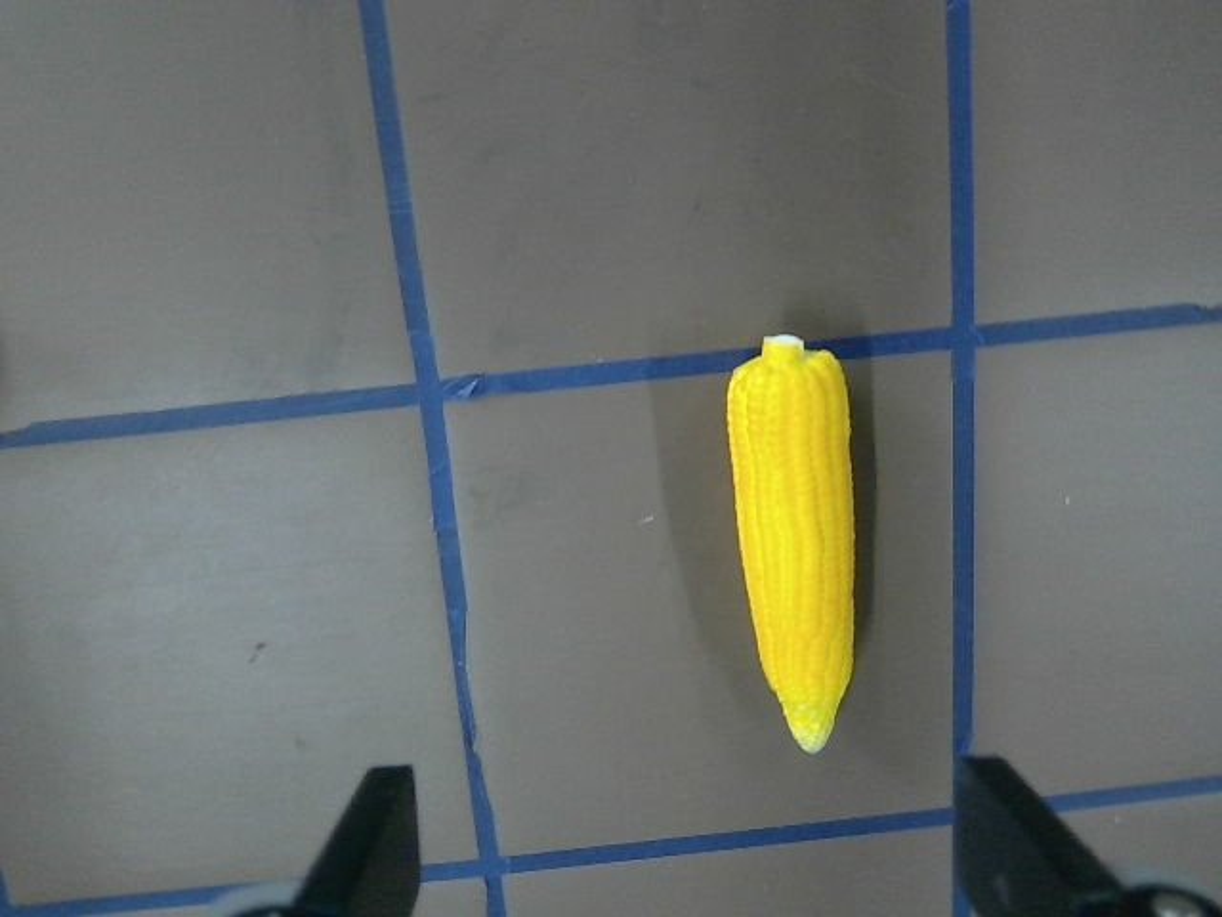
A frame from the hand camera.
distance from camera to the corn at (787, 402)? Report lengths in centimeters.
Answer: 35.3 centimeters.
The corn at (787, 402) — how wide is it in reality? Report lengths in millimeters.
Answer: 47 millimeters.
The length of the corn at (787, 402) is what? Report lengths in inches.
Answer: 7.5 inches.
